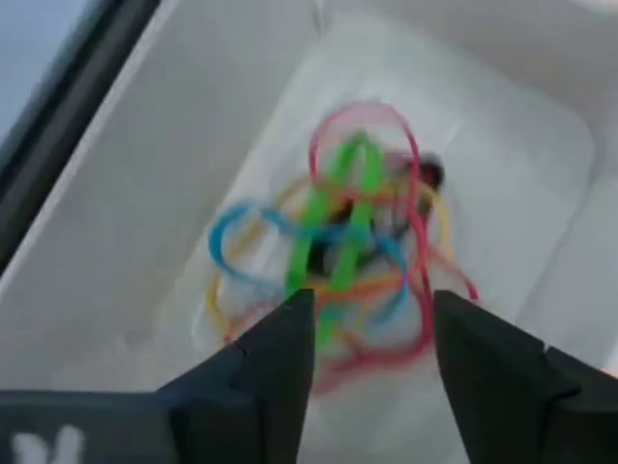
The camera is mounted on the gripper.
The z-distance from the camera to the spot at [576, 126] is 16 centimeters.
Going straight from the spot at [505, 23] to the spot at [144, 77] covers 12 centimeters.
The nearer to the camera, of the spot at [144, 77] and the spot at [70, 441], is the spot at [70, 441].
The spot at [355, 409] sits 16 centimeters from the camera.
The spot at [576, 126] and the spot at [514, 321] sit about 8 centimeters from each other.
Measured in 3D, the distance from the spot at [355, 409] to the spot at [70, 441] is 14 centimeters.
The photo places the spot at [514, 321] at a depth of 15 centimeters.
